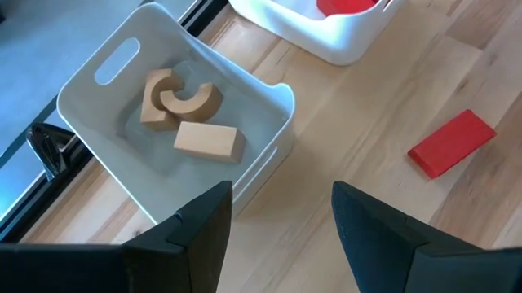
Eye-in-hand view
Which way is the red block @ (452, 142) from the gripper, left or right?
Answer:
right
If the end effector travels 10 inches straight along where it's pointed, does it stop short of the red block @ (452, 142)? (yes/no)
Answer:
no
